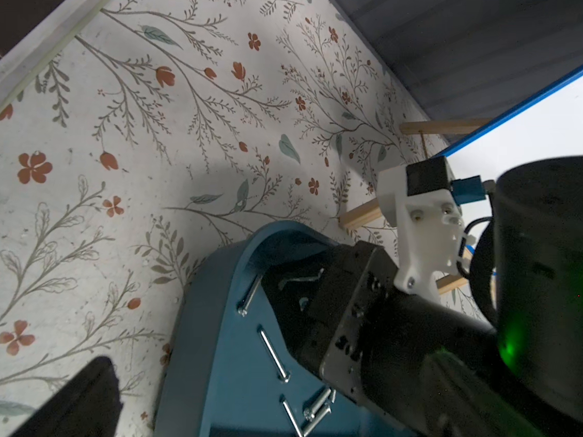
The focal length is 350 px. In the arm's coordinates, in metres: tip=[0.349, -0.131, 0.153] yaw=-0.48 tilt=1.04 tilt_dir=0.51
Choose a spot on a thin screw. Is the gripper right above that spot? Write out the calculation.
Thin screw: at (283, 374)
Going straight down, the gripper lands at: (98, 339)
Gap right in the picture ≈ 0.135 m
Gap up in the picture ≈ -0.030 m
Picture right, in the arm's axes = (cos(yaw), sin(yaw)) = (cos(-0.48), sin(-0.48)) = (0.887, -0.462)
Picture up, in the arm's axes = (-sin(yaw), cos(yaw)) = (0.462, 0.887)
Move = gap right · picture right + gap up · picture up = 0.135 · (0.887, -0.462) + (-0.030) · (0.462, 0.887) = (0.106, -0.089) m
New position = tip + move = (0.349, -0.131) + (0.106, -0.089) = (0.455, -0.220) m
Distance to move = √(0.106² + (-0.089)²) = 0.138 m
Lined up (within 0.02 m)? 0.138 ≥ 0.02, so no
